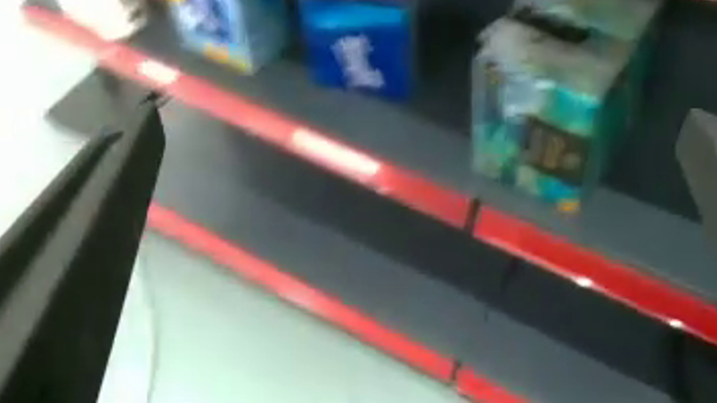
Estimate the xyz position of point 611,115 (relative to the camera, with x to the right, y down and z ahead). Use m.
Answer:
(0.270, -0.091, 0.703)

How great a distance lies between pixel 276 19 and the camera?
100.7 centimetres

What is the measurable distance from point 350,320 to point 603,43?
0.726 meters

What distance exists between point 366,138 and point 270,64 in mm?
231

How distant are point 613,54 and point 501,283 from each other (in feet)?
1.959

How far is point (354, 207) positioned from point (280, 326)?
28.1 centimetres

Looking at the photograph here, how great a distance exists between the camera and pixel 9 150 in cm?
194.1

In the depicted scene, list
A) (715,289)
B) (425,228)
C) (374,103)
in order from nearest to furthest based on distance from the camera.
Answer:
(715,289) → (374,103) → (425,228)

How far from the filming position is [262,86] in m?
1.011

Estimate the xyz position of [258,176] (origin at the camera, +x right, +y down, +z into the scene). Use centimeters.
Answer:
(-21.1, -5.3, 143.2)

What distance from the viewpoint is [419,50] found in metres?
1.005

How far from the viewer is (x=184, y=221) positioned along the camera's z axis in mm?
1401

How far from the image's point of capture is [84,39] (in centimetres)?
119.4

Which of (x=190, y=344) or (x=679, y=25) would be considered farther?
(x=190, y=344)

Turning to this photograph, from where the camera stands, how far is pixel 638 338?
1077 mm

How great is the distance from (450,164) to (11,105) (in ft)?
5.556

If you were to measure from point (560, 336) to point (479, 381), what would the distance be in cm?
15.3

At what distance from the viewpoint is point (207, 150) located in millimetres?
1503

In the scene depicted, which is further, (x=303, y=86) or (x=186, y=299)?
(x=186, y=299)

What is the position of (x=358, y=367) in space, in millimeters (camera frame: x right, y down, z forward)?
(1, 310, 1283)

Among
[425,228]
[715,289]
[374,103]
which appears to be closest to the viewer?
[715,289]

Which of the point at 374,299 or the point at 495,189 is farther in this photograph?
the point at 374,299

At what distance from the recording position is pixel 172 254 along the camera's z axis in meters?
1.518
